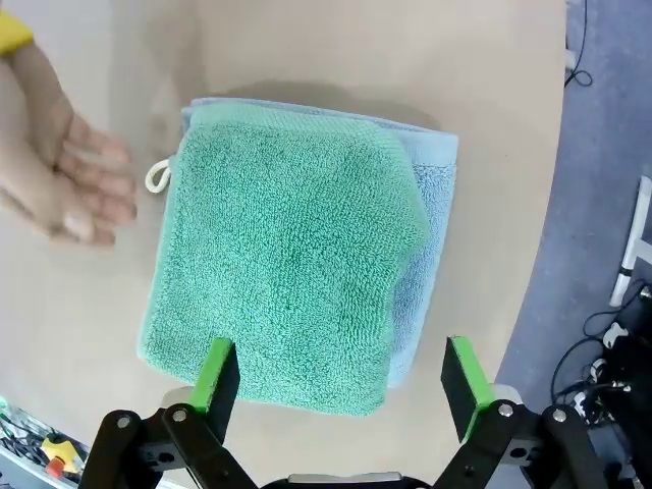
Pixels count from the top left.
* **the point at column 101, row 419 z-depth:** 359 millimeters
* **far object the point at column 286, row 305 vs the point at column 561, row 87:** the point at column 561, row 87
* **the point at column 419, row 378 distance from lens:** 287 millimeters
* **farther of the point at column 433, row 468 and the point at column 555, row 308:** the point at column 555, row 308
